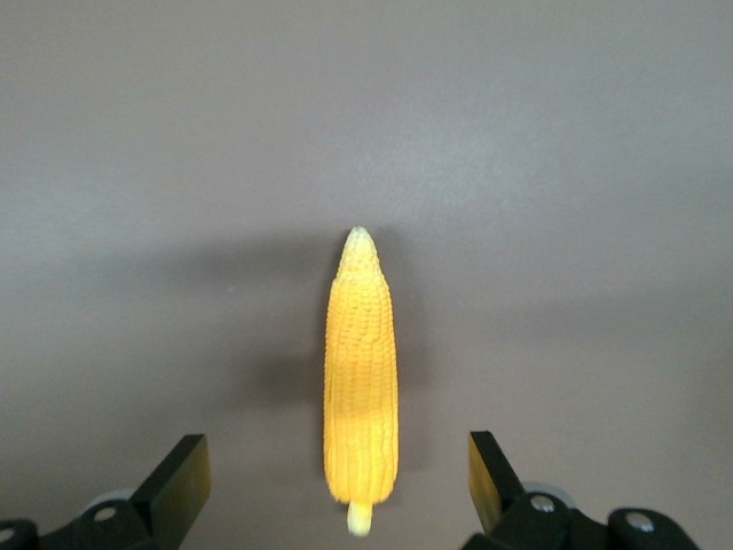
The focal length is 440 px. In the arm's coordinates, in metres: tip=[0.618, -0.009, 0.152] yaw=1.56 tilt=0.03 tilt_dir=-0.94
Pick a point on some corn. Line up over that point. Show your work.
Corn: at (360, 394)
Where the gripper would land: (352, 360)
Gap right in the picture: about 0.004 m
Gap up in the picture: about -0.020 m
Picture right, in the arm's axes = (cos(yaw), sin(yaw)) = (cos(1.56), sin(1.56)) = (0.011, 1.000)
Picture up, in the arm's axes = (-sin(yaw), cos(yaw)) = (-1.000, 0.011)
Move = gap right * picture right + gap up * picture up = 0.004 * (0.011, 1.000) + (-0.020) * (-1.000, 0.011) = (0.020, 0.004) m
Target = tip + move = (0.618, -0.009) + (0.020, 0.004) = (0.638, -0.005) m
Length of the move = sqrt(0.020^2 + 0.004^2) = 0.02040 m
Lined up to begin with (within 0.02 m)? 0.02040 >= 0.02, so no
